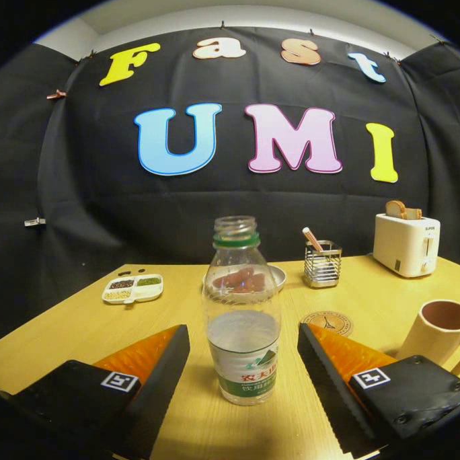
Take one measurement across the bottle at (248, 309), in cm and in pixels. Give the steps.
Real size ≈ 5.0 cm
Endpoints: (204, 315), (278, 306)
Size in the image = sqrt((278 - 204)^2 + (315 - 306)^2) = 75 px
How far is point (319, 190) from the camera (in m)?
0.706
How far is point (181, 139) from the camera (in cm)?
62.5
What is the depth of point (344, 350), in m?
0.097
